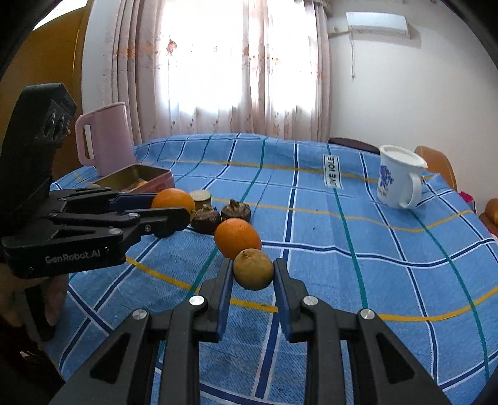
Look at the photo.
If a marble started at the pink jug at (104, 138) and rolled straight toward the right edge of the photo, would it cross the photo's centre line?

yes

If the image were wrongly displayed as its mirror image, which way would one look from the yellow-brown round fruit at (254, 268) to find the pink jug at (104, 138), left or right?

right

